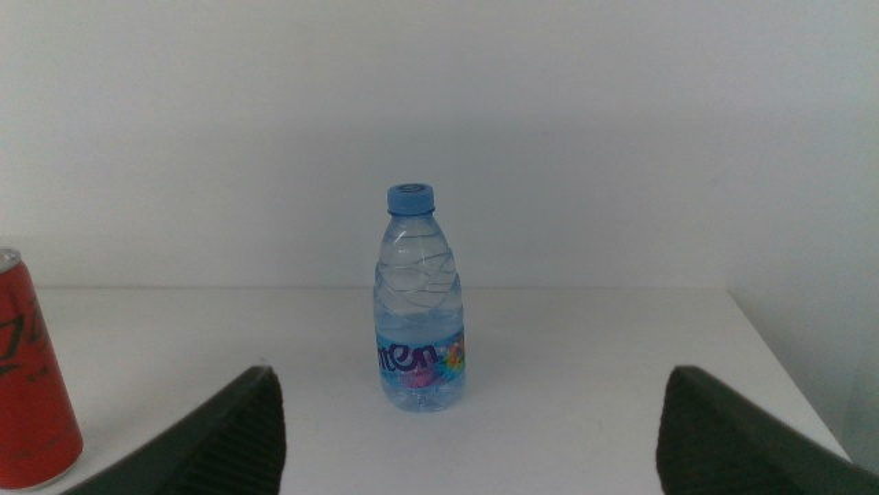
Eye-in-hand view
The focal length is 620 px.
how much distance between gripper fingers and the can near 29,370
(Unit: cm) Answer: 36.8
